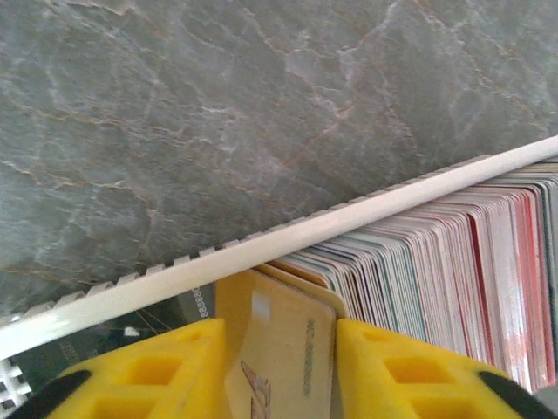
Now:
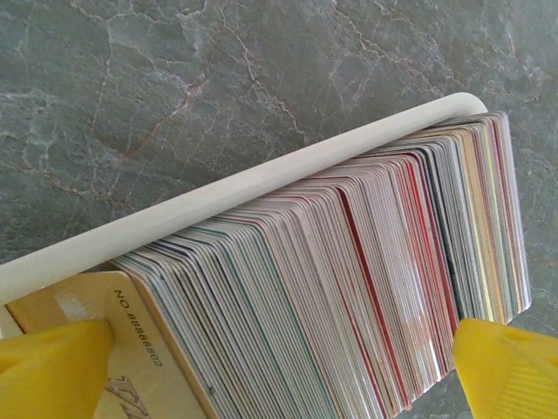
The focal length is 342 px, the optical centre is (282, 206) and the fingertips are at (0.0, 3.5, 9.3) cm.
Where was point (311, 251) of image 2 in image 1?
[443, 266]
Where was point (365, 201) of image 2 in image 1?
[488, 227]
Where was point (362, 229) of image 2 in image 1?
[483, 251]
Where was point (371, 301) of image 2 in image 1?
[482, 315]
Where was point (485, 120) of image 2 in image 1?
out of view
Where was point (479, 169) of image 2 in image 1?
out of view
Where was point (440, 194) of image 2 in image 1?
[550, 226]
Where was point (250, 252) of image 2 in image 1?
[399, 262]
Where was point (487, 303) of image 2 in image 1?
out of view
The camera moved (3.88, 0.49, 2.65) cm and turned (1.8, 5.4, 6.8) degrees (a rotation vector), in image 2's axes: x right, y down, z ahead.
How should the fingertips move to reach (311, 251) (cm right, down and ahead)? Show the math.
Same point in image 1: (443, 266)
Lens distortion: small
With the camera's turn undone = (443, 266) rotated by (-1.8, -5.4, -6.8) degrees = (412, 258)
Disparity in x = 412 - 311 = 101 px
Pixels from centre = 412 - 282 = 130 px
Depth = (focal length * move right - pixels from centre * move ahead) / disparity = (342 * 3.88 - 130 * 2.65) / 101 = (1326.96 - 344.5) / 101 = 982.46 / 101 = 9.7 cm
Right of the camera = (x - centre x) * depth / focal length = (311 - 282) * 9.7 / 342 = 0.8 cm
Down from the camera = (y - centre y) * depth / focal length = (251 - 206) * 9.7 / 342 = 1.3 cm
From the fingertips = (right, down, depth) - fingertips = (0.8, 1.3, 9.7) - (0.0, 3.5, 9.3) = (0.8, -2.2, 0.4) cm
Is that point where the fingertips would close? no
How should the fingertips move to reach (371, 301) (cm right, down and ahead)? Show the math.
Same point in image 1: (482, 315)
Lens distortion: small
With the camera's turn undone = (482, 315) rotated by (-1.8, -5.4, -6.8) degrees = (454, 299)
Disparity in x = 454 - 371 = 83 px
Pixels from centre = 454 - 282 = 172 px
Depth = (focal length * move right - pixels from centre * move ahead) / disparity = (342 * 3.88 - 172 * 2.65) / 83 = (1326.96 - 455.8) / 83 = 871.16 / 83 = 10.5 cm
Right of the camera = (x - centre x) * depth / focal length = (371 - 282) * 10.5 / 342 = 2.7 cm
Down from the camera = (y - centre y) * depth / focal length = (301 - 206) * 10.5 / 342 = 2.9 cm
From the fingertips = (right, down, depth) - fingertips = (2.7, 2.9, 10.5) - (0.0, 3.5, 9.3) = (2.7, -0.6, 1.2) cm
Is that point where the fingertips would close? maybe
